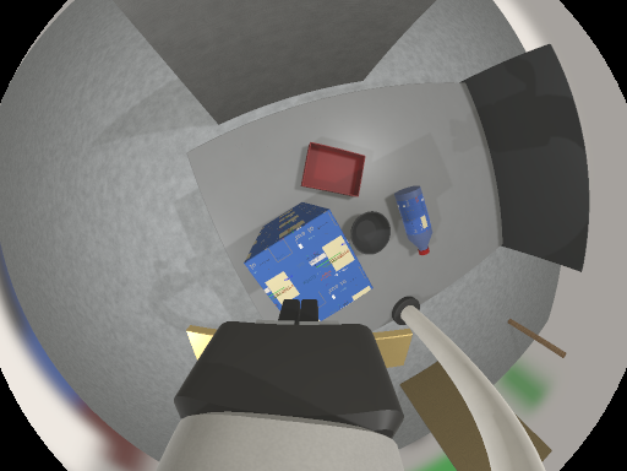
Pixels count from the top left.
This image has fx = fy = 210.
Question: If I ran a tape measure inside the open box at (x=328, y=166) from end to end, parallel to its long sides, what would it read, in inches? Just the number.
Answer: 4.7

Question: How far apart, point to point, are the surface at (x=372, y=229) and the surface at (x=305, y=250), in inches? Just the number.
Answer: 12.6

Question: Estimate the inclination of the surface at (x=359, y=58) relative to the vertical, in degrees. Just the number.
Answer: 0

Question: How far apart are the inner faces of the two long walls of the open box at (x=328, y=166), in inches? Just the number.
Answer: 3.5

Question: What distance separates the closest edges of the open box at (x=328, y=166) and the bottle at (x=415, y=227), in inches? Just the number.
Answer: 3.5

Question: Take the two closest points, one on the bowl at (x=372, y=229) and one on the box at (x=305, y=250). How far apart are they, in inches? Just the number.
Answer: 2.0

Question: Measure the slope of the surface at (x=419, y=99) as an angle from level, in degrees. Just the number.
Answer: 0

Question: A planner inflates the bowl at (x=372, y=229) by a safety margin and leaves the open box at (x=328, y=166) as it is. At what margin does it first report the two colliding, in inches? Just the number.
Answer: 1.4

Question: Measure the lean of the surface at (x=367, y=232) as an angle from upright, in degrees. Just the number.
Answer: 89

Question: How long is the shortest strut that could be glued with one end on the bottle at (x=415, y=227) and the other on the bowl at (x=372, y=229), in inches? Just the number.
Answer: 1.6

